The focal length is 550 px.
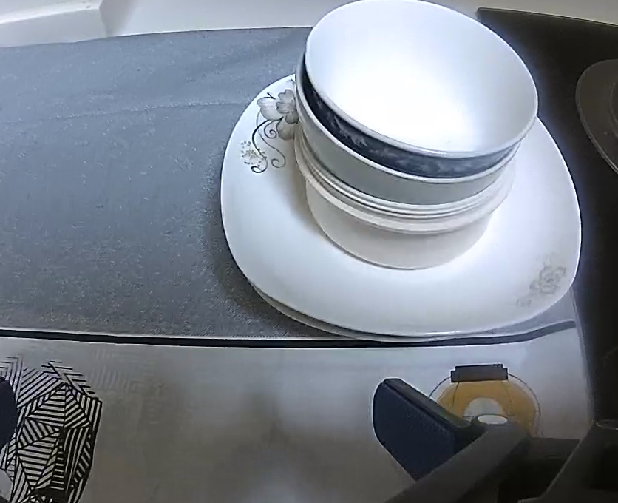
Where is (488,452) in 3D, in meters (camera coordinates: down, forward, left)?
(0.034, 0.088, -0.033)

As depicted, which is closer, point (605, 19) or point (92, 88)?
point (92, 88)

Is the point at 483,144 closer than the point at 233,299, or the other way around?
the point at 483,144

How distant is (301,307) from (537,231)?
0.475 feet

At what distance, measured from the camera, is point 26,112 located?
0.41 m

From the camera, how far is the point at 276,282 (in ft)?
0.94

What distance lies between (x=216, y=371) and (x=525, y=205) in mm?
204

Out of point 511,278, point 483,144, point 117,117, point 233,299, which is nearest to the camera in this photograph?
point 483,144

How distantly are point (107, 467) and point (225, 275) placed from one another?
136 mm

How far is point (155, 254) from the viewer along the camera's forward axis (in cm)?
34.4

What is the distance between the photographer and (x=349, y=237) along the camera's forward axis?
0.952ft

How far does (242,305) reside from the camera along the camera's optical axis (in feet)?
1.06

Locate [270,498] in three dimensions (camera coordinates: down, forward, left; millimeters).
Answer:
(123, 256, 16)

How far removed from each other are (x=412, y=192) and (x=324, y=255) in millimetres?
74

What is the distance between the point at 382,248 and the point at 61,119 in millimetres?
289

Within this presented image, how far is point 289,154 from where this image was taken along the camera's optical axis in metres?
0.34

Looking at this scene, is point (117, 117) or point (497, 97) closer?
point (497, 97)

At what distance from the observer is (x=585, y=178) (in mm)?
383

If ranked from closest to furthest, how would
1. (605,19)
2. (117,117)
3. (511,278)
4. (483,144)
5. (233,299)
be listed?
(483,144) < (511,278) < (233,299) < (117,117) < (605,19)

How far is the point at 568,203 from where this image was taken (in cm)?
30.5

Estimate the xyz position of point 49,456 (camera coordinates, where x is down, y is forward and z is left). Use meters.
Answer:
(0.114, 0.260, 0.137)

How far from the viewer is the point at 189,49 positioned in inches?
17.98

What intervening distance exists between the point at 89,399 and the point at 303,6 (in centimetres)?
42.2
